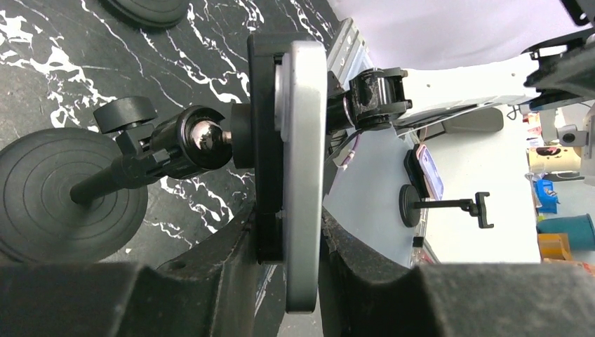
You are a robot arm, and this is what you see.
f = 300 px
The surface at (434,166) and the ball joint near (203,137): which is further from the camera? Format: JSON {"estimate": "surface at (434,166)"}
In terms of distance to the camera, which is greater: the surface at (495,157) or the surface at (567,269)? Format: JSON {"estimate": "surface at (495,157)"}
Length of the straight line joining the surface at (495,157) and the ball joint near (203,137)? I need it in inches. Format: JSON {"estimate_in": 119.4}
What's the camera depth reading for the surface at (62,172)? I need it in inches. Format: JSON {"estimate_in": 9.2}
Work out how far the surface at (526,160) is from the camera's viewpoint. I need it in inches. Format: JSON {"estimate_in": 96.7}
